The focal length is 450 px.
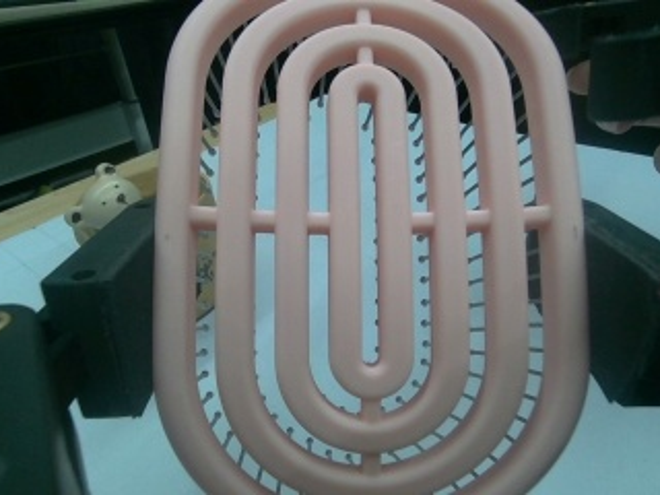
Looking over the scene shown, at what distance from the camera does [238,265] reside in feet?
0.24

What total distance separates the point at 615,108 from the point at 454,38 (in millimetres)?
75

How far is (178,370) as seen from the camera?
7.1 cm

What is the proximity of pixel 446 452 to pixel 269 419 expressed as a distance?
0.03 meters

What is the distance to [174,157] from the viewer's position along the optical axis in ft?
0.24

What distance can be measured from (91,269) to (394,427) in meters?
0.05

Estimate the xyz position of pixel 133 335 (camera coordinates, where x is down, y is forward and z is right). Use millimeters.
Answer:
(13, 69, -30)

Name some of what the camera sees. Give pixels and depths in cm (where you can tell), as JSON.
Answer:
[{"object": "pot", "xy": [108, 196], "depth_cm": 21.3}, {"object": "brush", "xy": [366, 248]}]

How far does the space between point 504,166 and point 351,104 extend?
0.03 m

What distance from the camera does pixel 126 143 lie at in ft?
5.89

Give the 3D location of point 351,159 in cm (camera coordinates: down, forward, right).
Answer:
(-1.5, 7.7, 0.4)

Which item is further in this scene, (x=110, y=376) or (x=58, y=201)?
(x=58, y=201)

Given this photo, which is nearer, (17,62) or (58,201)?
(58,201)

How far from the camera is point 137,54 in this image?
1.68 metres

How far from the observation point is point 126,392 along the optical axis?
0.224ft

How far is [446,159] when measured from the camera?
7.6 cm

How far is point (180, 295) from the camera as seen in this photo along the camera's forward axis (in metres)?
0.07

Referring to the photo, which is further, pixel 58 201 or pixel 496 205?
pixel 58 201
